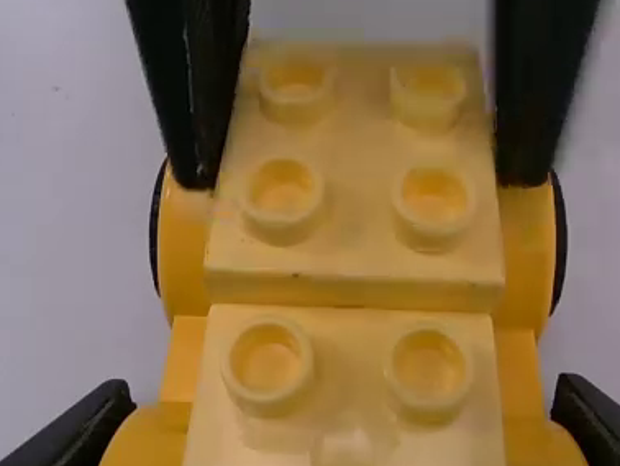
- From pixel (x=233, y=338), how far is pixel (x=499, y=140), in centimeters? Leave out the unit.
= 3.7
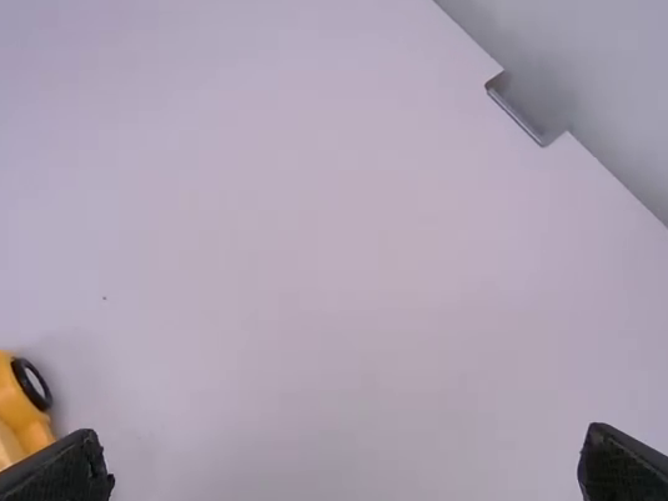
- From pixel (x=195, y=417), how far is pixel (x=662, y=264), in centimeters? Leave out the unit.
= 31.6
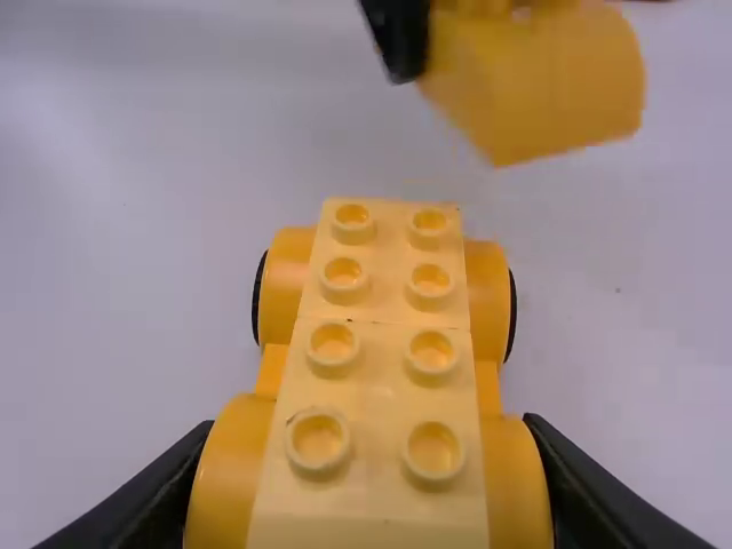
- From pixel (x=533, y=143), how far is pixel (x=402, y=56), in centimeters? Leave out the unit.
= 3.5
